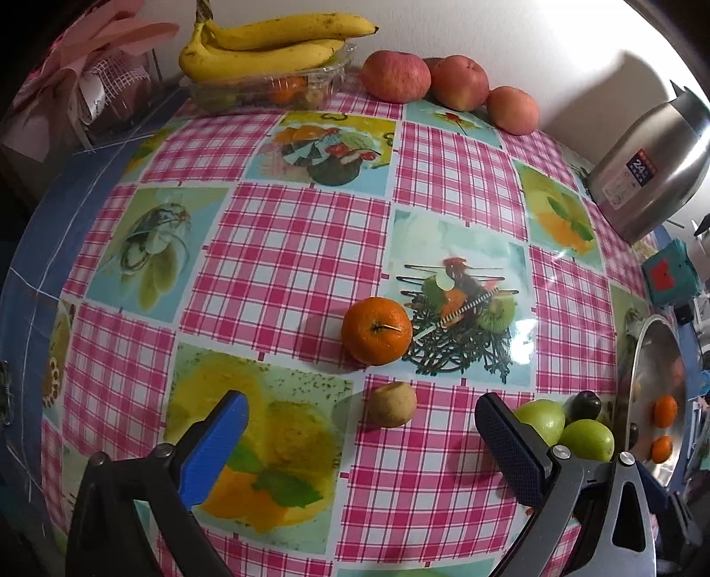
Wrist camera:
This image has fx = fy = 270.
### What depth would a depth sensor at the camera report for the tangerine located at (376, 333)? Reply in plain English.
5 inches or so.

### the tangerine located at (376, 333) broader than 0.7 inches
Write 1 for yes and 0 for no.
1

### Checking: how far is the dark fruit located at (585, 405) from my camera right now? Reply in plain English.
Approximately 6 inches.

